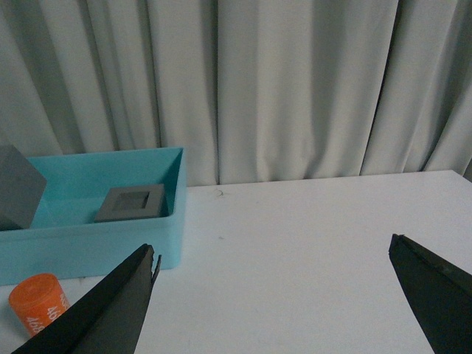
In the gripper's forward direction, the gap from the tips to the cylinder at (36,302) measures 0.12m.
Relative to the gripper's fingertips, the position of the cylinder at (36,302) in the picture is lower.
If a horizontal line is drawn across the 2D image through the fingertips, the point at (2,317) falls below it.
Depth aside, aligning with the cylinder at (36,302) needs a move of 0.21m to the left and 0.19m down.
